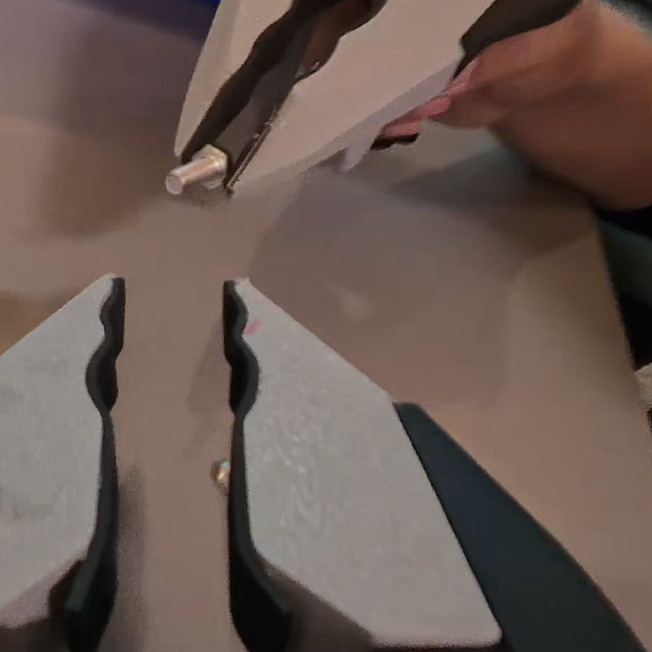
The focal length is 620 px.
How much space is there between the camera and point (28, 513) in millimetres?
69

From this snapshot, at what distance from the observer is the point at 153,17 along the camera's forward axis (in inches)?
12.57

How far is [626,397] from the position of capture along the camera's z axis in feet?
1.016

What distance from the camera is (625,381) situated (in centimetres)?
31.7

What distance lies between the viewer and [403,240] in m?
0.306

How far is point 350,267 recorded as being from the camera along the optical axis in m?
0.281

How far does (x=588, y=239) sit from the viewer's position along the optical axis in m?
0.370
